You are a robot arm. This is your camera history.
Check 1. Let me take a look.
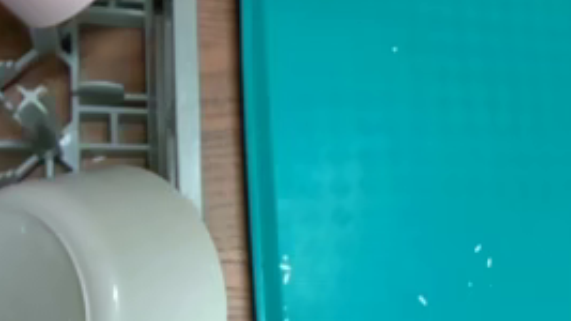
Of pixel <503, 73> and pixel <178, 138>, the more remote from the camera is pixel <503, 73>.
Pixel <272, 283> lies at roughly 15.1 inches from the camera.
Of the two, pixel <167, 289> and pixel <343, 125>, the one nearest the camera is pixel <167, 289>.
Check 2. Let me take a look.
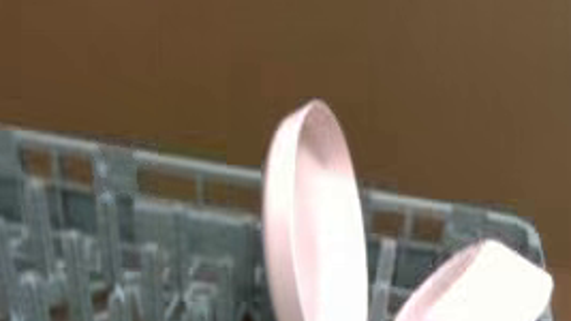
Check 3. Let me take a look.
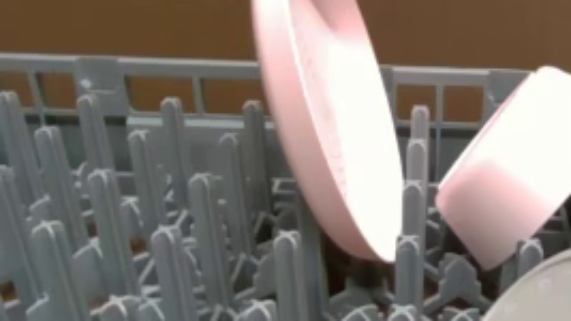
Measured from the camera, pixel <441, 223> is 15.6 inches away.
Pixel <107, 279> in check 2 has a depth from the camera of 22.7 inches.
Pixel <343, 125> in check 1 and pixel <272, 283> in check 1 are 4.0 inches apart.
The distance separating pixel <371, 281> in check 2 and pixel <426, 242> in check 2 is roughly 2.2 inches.
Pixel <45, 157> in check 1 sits 14.3 inches from the camera.
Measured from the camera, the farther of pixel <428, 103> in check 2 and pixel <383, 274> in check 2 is pixel <428, 103> in check 2.
